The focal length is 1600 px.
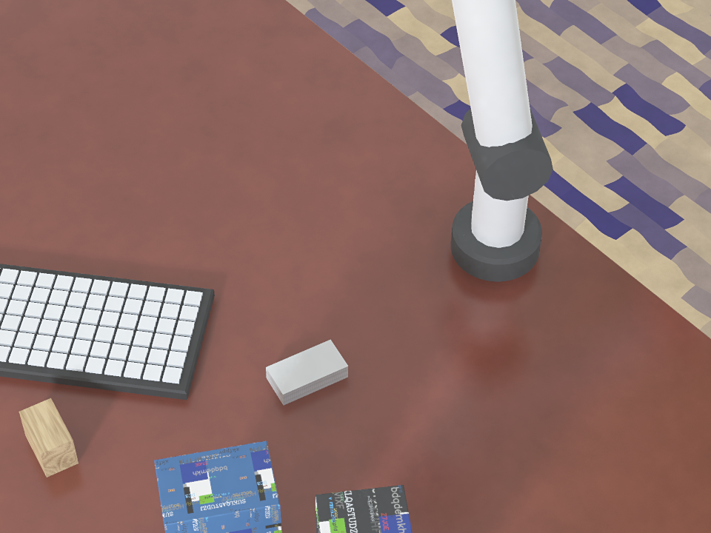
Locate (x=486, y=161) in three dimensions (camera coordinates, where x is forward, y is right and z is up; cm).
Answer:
(150.6, 12.3, 9.9)

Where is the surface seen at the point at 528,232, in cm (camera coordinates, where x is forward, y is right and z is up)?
(163.0, 17.6, 3.4)

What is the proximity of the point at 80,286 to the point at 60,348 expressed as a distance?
7.8 centimetres

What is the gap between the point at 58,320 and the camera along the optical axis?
1.580 m

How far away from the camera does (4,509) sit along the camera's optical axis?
145.9 cm

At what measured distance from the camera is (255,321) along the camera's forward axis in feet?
5.245

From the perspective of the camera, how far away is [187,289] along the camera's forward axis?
160.7cm

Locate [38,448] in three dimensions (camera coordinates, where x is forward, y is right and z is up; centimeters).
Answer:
(145.5, -28.8, -16.6)

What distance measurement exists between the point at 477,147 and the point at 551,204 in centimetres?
139.7

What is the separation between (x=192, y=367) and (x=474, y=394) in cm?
27.4

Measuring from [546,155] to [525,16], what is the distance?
5.809 feet

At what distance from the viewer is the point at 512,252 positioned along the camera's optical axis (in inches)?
63.51

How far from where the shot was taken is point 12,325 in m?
1.573

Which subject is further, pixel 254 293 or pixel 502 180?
pixel 254 293

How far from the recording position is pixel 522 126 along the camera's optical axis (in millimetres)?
1490

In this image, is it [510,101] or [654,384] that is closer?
[510,101]

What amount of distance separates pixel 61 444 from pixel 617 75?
6.258ft

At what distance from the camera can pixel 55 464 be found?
1.474 meters

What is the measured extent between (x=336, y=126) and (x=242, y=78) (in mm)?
133

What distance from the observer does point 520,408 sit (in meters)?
1.534
